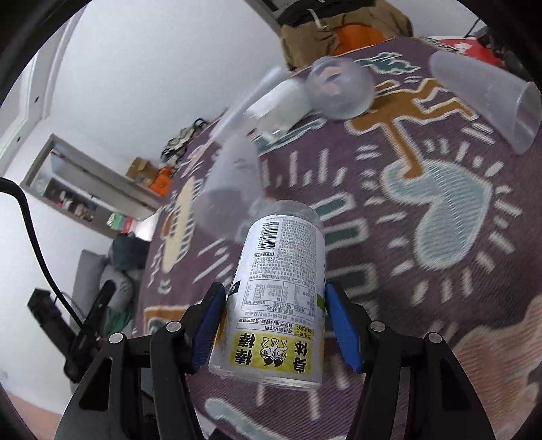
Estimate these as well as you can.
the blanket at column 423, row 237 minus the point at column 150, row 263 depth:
-28 centimetres
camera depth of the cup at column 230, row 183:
19 centimetres
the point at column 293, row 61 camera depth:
71 centimetres
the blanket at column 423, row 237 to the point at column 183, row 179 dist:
50 centimetres
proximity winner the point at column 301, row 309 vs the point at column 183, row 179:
the point at column 301, row 309
